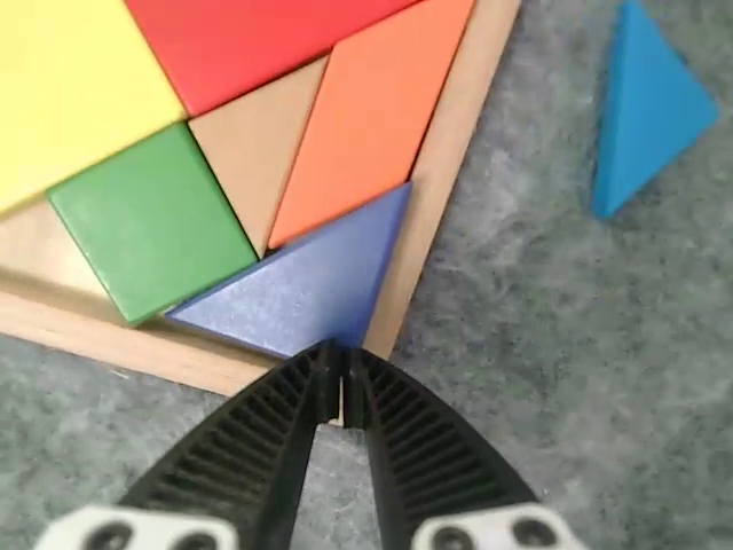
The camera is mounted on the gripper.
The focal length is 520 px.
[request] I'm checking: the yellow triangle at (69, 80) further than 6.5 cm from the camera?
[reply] Yep.
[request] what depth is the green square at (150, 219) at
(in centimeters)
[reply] That's 12.0 cm.
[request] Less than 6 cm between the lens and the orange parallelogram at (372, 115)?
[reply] Nope.
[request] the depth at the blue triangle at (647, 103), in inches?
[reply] Somewhere near 4.7 in.
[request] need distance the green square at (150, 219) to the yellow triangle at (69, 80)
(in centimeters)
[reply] About 3.4 cm apart.
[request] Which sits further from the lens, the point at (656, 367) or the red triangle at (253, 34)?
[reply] Probably the point at (656, 367).
